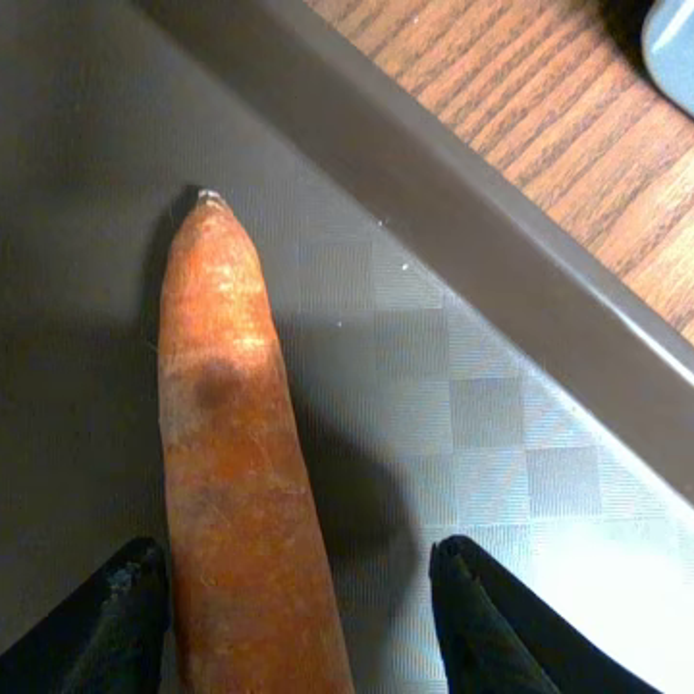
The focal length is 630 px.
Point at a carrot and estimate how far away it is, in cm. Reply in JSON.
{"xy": [259, 629], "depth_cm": 8.2}
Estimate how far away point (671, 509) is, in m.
0.108
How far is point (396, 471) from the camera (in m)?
0.108
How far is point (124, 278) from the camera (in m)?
0.111
